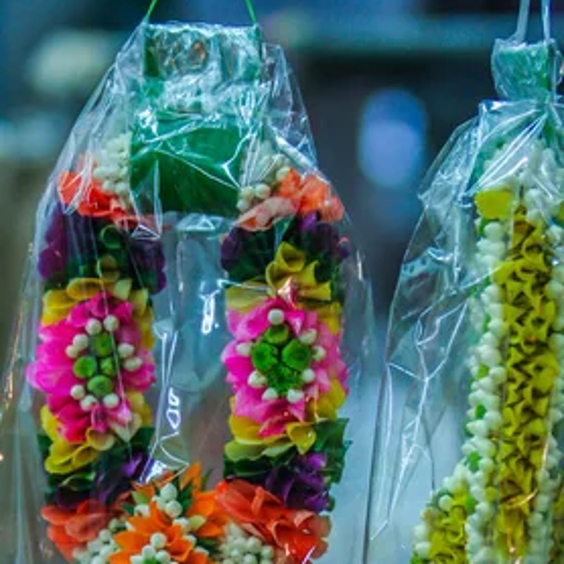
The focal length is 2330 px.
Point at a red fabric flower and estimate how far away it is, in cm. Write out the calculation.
Location: (276, 524)
Endpoints: (220, 483), (323, 554)
Size in the image = √((323 − 220)² + (554 − 483)²) = 125 px
True size ≈ 4.1 cm
Distance from the camera = focal length × true size / size in the image = 2330 × 4.1 / 125 = 76.4 cm
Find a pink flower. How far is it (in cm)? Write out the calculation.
Location: (94, 368)
Endpoints: (84, 439), (100, 295)
Size in the image = √((100 − 84)² + (439 − 295)²) = 145 px
True size ≈ 4.8 cm
Distance from the camera = focal length × true size / size in the image = 2330 × 4.8 / 145 = 77.1 cm
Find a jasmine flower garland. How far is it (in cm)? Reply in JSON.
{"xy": [181, 536], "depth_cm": 75.6}
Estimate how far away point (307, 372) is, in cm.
75.3
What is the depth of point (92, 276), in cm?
76.5
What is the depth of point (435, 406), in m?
0.743
